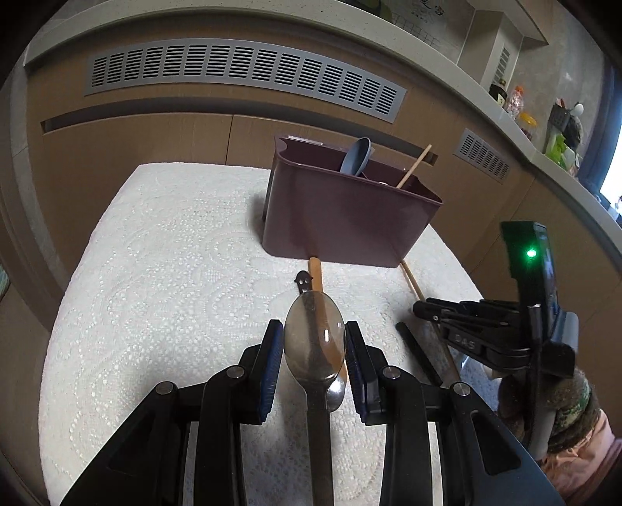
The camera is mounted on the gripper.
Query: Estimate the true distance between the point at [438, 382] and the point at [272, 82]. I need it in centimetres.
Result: 45.5 cm.
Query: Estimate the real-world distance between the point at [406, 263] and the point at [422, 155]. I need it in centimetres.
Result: 15.3 cm.
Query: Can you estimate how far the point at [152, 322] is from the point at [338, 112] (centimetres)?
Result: 40.9 cm.
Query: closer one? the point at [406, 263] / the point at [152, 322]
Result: The point at [152, 322].
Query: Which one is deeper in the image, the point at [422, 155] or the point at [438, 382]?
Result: The point at [422, 155].
